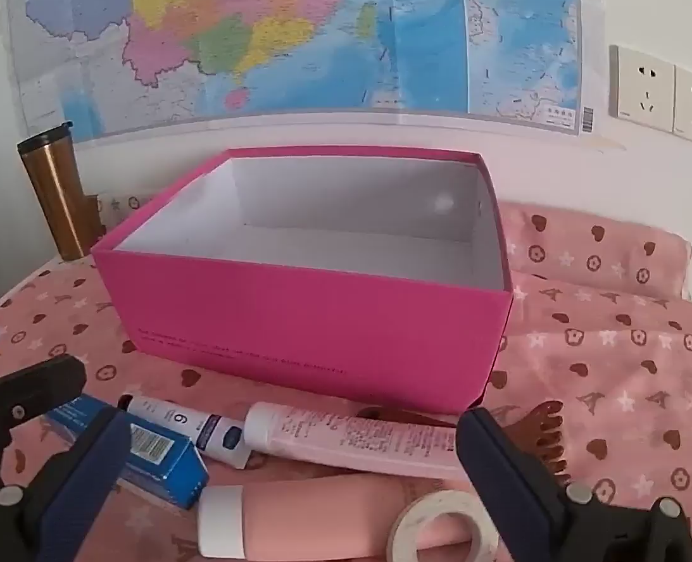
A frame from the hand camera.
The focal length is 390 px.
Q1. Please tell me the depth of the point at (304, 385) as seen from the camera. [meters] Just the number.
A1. 0.266

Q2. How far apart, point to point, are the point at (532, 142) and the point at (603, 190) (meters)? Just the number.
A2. 0.107

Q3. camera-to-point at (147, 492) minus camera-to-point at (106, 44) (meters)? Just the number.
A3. -0.236

